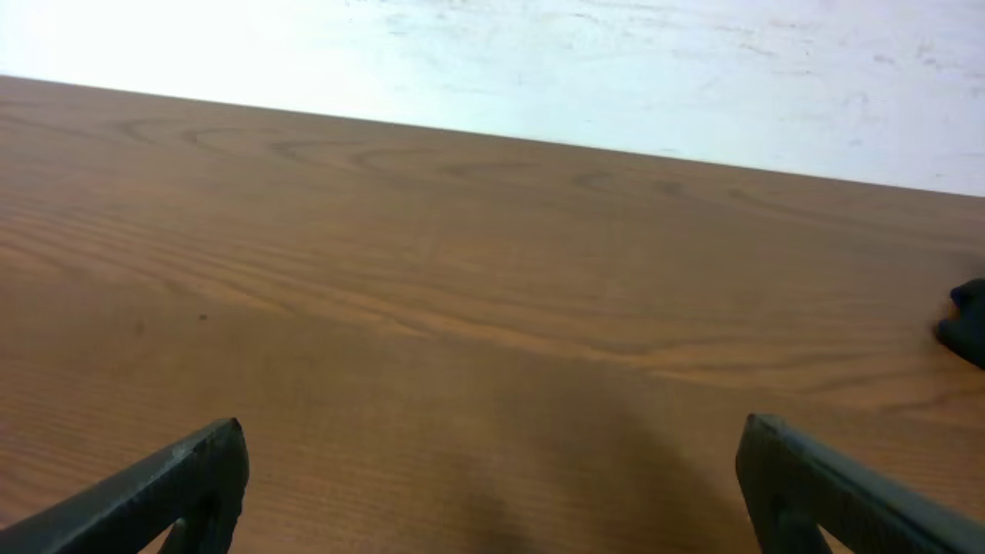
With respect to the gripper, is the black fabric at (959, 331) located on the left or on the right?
right
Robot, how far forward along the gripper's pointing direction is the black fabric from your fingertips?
around 238 mm
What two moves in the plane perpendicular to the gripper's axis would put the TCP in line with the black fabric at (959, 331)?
right by 338 mm; down by 114 mm
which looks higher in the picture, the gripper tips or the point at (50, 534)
the gripper tips
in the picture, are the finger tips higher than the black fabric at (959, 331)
no
